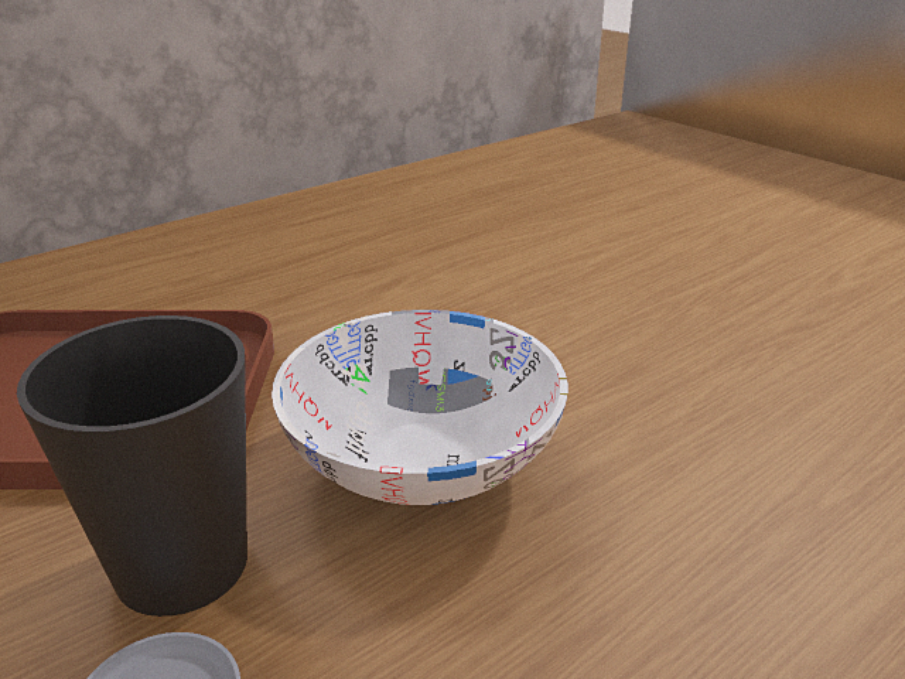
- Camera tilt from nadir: 60°
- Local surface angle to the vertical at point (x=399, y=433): 88°
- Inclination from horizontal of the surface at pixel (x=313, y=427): 49°
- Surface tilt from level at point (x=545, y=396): 63°
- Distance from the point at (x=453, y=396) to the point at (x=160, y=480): 21 centimetres
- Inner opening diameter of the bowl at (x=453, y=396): 15 centimetres
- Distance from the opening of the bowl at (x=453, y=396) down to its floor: 5 centimetres
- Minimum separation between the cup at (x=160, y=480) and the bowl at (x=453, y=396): 2 centimetres
